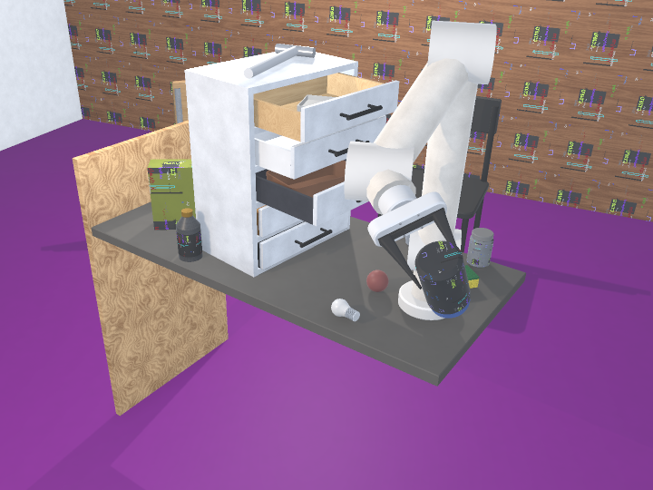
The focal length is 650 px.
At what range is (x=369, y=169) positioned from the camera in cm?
115.6

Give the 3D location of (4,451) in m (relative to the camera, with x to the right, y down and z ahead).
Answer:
(-1.060, 0.678, 2.128)

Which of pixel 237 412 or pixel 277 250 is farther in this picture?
pixel 237 412

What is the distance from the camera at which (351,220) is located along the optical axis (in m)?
2.038

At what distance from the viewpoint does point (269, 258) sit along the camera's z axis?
1.724 metres

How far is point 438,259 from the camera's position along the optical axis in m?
0.984

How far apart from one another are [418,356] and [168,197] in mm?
892

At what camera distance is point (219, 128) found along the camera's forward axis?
1.598 meters

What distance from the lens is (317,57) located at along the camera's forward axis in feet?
5.831

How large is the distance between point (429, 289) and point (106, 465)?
1.530 m

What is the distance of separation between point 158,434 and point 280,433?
0.418m

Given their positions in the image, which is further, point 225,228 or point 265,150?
point 225,228

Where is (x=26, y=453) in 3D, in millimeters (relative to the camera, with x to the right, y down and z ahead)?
(-984, 683, 2124)

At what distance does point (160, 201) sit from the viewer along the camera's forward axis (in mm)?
1898

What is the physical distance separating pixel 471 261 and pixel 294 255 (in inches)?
19.33

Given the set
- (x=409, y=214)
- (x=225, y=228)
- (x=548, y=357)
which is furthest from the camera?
(x=548, y=357)

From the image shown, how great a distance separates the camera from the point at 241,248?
67.30 inches
